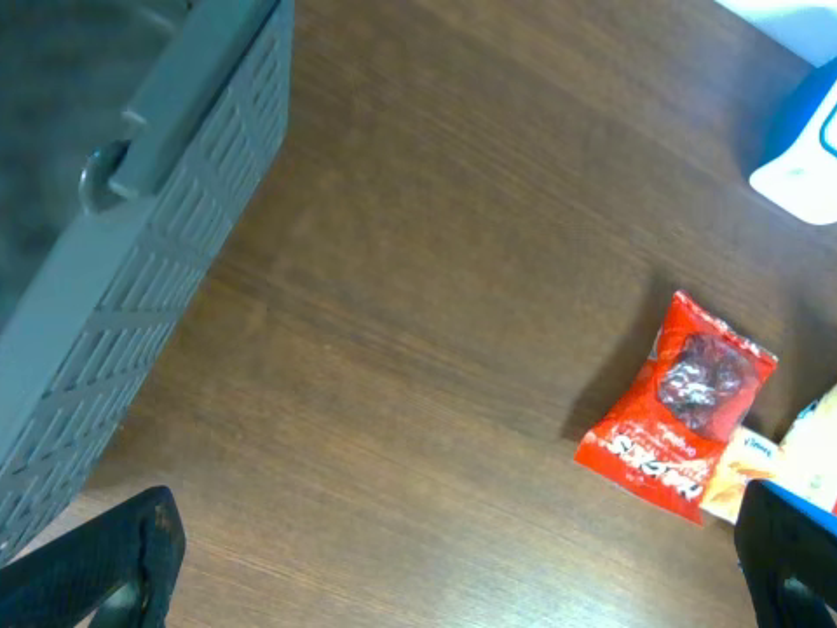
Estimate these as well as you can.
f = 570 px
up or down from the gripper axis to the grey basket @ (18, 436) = down
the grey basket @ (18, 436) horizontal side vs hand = left
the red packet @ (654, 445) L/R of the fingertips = right
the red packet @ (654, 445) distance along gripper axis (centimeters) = 28.6
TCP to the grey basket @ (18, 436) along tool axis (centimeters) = 5.0
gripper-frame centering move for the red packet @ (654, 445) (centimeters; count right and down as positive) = [15.1, 21.7]
